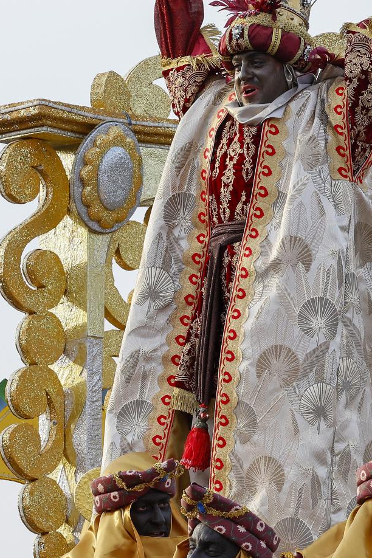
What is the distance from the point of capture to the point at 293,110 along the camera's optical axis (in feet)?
43.6

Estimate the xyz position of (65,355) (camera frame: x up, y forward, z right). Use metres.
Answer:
(-0.38, 16.75, -0.60)

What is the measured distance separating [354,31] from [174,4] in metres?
1.55

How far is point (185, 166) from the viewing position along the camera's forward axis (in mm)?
13940

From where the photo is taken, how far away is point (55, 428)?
642 inches

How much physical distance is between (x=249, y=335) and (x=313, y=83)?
1.30 m

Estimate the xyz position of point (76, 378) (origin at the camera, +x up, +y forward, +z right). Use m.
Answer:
(-0.49, 16.59, -0.54)

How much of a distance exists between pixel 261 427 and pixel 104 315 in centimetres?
445

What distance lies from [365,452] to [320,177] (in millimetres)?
1076

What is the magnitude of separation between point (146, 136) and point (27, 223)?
1372 mm

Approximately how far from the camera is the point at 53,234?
17.1 metres

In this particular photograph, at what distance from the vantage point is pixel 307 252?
12.8m

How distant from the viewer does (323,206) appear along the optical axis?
12.9 m

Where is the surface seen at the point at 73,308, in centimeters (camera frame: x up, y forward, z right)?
(-15, 1678, -56)

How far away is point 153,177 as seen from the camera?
17.6 meters

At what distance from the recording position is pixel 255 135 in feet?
43.7

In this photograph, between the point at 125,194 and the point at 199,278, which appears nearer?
the point at 199,278

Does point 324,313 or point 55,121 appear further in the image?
point 55,121

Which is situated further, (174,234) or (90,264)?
(90,264)

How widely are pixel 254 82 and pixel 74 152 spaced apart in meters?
3.72

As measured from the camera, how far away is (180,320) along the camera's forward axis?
13726 mm
